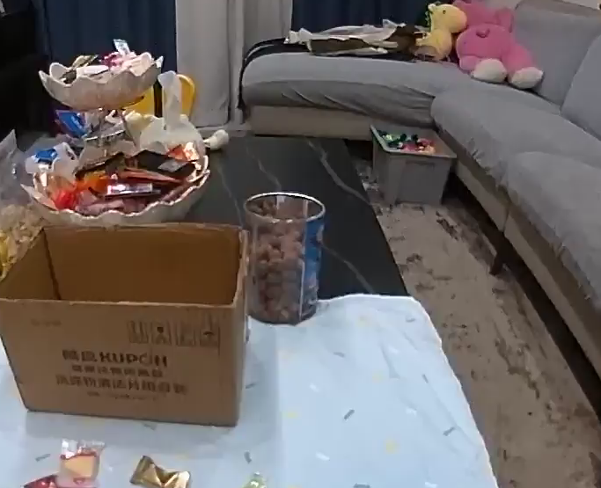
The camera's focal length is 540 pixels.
How far into the scene is point x=398, y=92, counting from the camera? Tell me briefly.
About 210 cm from the camera.
Along the viewing direction, how far away is point x=600, y=323? Tell me briefly.
About 104 cm.
Point x=509, y=160 is how far from the camera? Tell me briefly.
Point x=509, y=160 sits about 146 cm away.
Point x=409, y=266 — depth? Tell me briefly.
Around 163 cm.
How far does point x=305, y=368 lie from the point of view of this shot? Tell me briefly.
The depth is 61 cm.
Is it point x=346, y=236 or point x=42, y=46 that's closer to the camera? Tell me briefly.
Point x=346, y=236.
